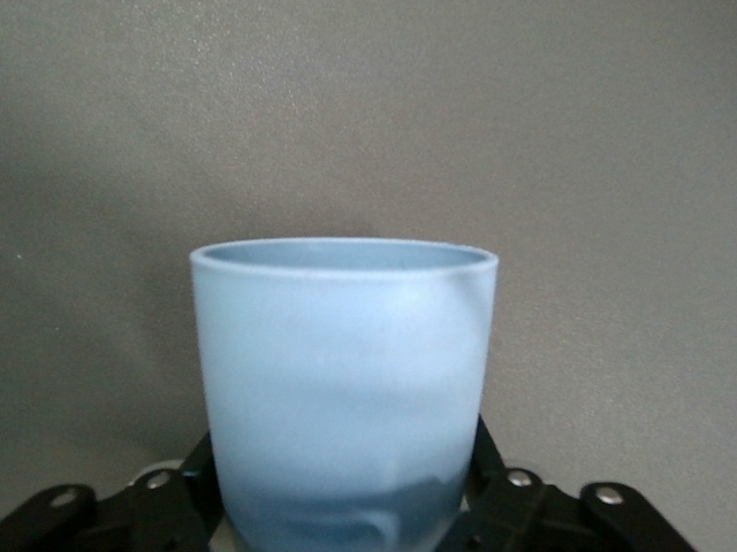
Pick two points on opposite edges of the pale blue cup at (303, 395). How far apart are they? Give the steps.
Physical size ≈ 6.9 cm
Edge pixels: (205, 395), (480, 395)
Apparent size = 480 - 205 = 275 px
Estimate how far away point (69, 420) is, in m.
0.152
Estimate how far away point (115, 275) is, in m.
0.154
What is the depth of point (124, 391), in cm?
15.5
